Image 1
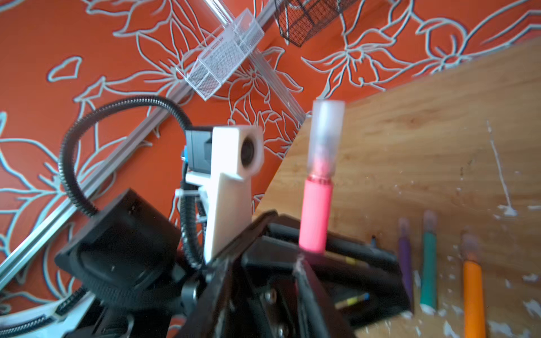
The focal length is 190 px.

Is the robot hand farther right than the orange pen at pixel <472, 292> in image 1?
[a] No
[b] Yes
a

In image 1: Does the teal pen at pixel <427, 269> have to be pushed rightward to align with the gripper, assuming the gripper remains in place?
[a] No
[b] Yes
a

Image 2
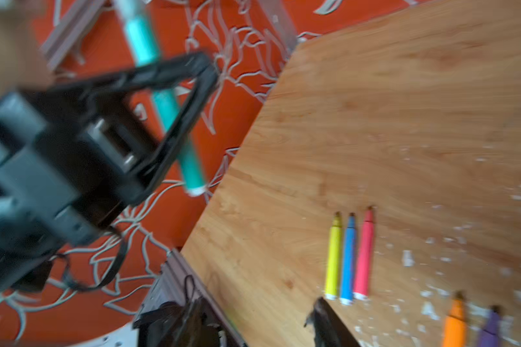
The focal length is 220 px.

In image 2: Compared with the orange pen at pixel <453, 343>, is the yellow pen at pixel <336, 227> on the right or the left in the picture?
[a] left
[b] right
a

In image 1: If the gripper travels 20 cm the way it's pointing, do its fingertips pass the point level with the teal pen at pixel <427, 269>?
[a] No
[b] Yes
b

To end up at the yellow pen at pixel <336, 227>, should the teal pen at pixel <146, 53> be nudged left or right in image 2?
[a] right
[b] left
a

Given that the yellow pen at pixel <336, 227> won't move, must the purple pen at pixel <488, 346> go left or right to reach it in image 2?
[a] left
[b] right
a

